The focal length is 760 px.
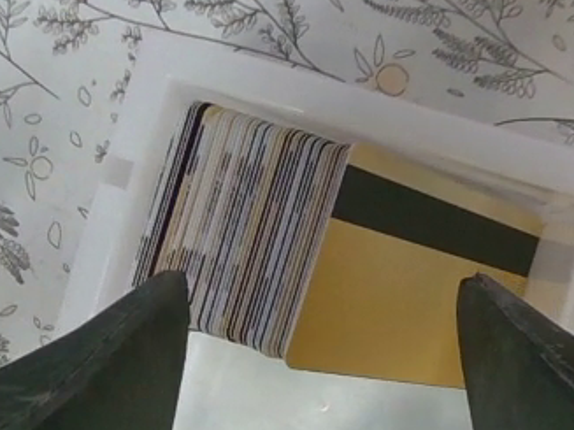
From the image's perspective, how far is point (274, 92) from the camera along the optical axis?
0.572 ft

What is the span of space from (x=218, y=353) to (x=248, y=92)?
10.9cm

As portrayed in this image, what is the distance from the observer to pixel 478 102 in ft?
0.79

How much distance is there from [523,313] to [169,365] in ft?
0.20

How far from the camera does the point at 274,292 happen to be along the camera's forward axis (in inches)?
7.06

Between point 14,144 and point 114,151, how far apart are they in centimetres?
10.5

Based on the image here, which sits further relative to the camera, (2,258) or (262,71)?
(2,258)

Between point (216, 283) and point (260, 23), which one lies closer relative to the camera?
point (216, 283)

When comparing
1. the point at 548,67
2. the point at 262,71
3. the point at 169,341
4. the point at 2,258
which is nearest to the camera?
the point at 169,341

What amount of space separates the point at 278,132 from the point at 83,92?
11.3 centimetres

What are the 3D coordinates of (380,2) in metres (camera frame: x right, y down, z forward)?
(0.031, -0.070, 0.248)

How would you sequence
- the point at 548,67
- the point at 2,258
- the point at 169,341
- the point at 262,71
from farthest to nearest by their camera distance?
the point at 2,258
the point at 548,67
the point at 262,71
the point at 169,341

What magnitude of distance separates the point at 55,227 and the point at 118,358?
0.18 m

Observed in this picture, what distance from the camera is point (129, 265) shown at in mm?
187

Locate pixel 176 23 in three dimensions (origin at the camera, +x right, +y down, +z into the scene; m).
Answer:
(-0.038, -0.066, 0.261)

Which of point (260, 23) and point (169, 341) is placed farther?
point (260, 23)

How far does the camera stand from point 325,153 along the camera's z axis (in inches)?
6.96

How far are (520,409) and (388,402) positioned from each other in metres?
0.15

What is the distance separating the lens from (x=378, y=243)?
0.603ft

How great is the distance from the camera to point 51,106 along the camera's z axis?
270 millimetres

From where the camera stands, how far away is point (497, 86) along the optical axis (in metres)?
0.24

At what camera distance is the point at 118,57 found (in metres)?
0.27

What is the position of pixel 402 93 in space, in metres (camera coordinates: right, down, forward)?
(0.038, -0.040, 0.245)
